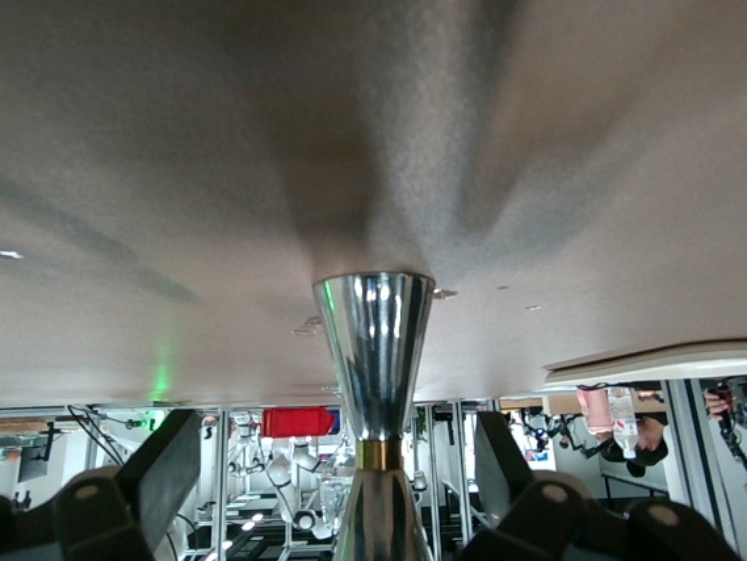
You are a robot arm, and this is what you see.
how far away is the jigger near <374, 352> from the camera in this shot
Answer in cm. Round it. Reply in plain English.
Approximately 15 centimeters.
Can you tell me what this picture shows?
An upside-down view shows a shiny double-ended metal cup on a pale tabletop between two dark gripper fingers, with metal frames, robotic equipment and a person in the background.
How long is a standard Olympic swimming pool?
50 metres
Figure out whether the jigger near <374, 352> lies left or right of the hand. Reply in plain English.
Looks like right.
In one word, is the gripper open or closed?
Open
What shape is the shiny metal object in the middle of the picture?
It has an hourglass shape, like two cones joined at a narrow waist.
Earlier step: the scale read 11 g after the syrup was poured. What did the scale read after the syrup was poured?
11 g
